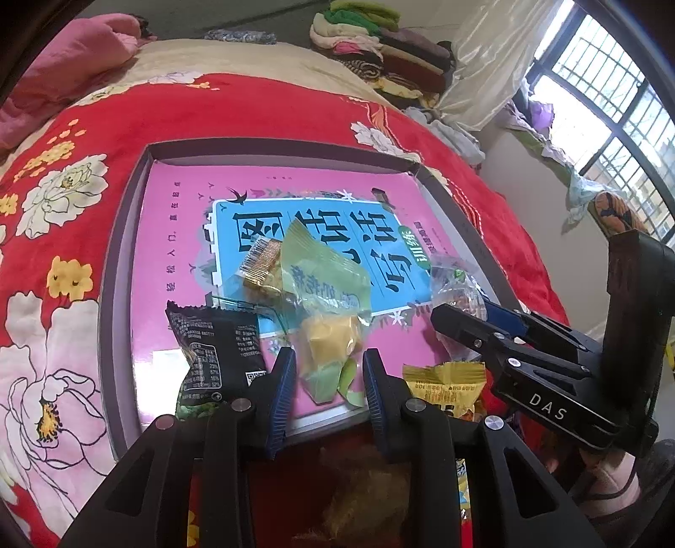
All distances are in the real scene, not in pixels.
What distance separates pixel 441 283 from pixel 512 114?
1887 millimetres

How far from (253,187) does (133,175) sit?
102 mm

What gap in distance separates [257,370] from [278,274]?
50mm

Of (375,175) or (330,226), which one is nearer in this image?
(330,226)

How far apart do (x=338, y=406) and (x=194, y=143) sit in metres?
0.229

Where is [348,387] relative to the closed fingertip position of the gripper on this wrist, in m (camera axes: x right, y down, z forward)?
(0.009, 0.018, 0.001)

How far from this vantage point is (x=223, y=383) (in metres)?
0.096

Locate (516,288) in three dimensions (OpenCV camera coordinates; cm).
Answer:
(25.3, 0.0, 29.3)

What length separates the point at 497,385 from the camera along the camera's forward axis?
98mm

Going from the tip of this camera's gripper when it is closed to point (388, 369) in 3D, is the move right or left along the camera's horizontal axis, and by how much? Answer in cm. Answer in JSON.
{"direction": "right", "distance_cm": 3.5}

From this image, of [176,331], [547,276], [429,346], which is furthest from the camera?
[547,276]

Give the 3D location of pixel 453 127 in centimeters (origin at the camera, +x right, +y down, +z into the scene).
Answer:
(68.3, -91.5, 114.9)

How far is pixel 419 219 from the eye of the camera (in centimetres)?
25.7

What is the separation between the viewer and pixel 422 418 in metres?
0.069

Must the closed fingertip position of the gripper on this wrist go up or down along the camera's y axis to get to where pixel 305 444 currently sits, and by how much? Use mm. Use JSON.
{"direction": "down", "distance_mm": 44}

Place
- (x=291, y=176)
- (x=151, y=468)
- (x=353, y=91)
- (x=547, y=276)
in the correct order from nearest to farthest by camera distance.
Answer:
(x=151, y=468) < (x=291, y=176) < (x=547, y=276) < (x=353, y=91)

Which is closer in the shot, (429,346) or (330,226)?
(429,346)

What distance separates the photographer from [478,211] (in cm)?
32.3

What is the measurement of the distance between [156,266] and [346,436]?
15.0cm

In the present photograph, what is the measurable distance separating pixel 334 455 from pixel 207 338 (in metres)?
0.086

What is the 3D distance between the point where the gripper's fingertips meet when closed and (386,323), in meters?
0.057

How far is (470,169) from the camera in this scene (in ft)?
1.435

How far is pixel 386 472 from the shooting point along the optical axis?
10.3 centimetres

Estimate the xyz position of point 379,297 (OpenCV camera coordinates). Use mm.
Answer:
(34, 6, 183)

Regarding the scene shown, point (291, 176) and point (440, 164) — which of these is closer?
point (291, 176)

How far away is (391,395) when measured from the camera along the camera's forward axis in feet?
0.279

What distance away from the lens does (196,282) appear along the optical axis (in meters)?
0.143
